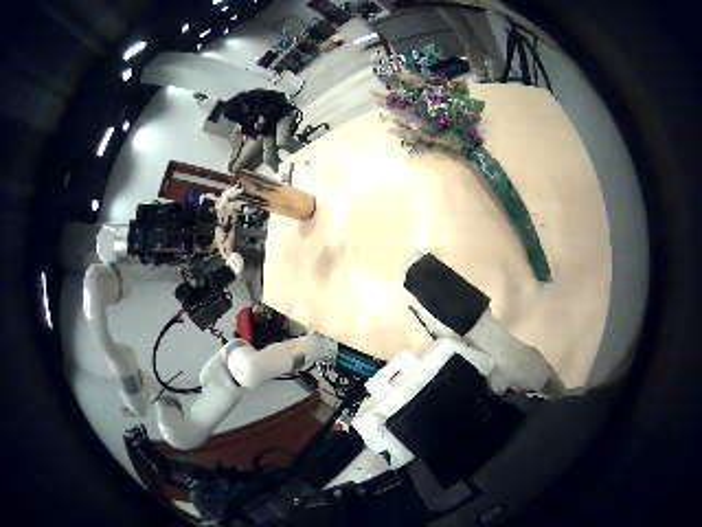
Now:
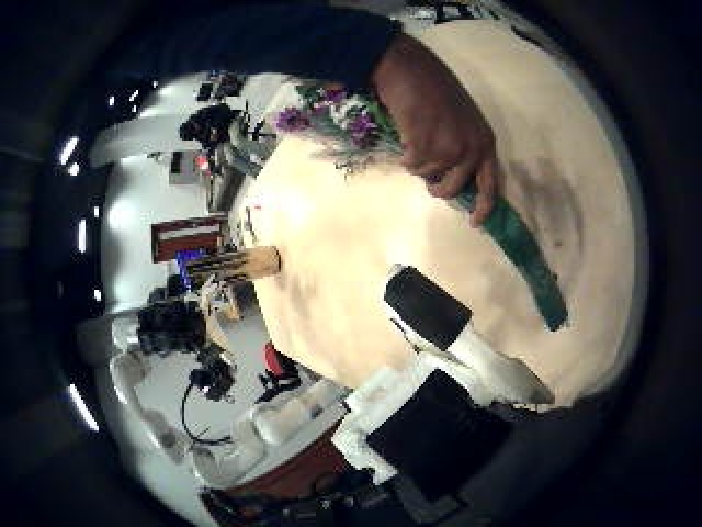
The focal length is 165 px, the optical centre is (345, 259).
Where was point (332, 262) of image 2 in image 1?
[373, 215]
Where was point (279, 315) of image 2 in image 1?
[290, 262]
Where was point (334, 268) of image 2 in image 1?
[373, 220]
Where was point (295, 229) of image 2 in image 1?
[343, 185]
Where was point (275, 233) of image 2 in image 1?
[317, 187]
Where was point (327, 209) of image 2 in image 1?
[383, 174]
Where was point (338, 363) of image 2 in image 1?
[342, 316]
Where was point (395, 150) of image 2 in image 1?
[456, 141]
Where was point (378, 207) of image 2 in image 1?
[427, 180]
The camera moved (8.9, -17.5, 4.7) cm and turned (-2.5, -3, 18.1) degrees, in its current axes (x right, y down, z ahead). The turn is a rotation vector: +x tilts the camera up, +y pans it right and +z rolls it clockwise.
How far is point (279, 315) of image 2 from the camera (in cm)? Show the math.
Match in image 1: (290, 262)
Lens distortion: small
Without the rotation = (290, 262) rotated by (2.5, 3, -18.1) degrees = (302, 270)
Shift in y = 270 - 315 = -45 px
Pixels from centre = 270 - 259 = 11 px
Depth = (focal length * move down - pixels from centre * move ahead) / shift = (165 * (-17.5) - 11 * 4.7) / (-45) = (-2887.5 - 51.7) / (-45) = -2939.2 / (-45) = 65.3 cm
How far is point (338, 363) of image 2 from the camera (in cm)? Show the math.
Match in image 1: (342, 316)
Lens distortion: too large to triangulate
Depth by eye: about 45.9 cm
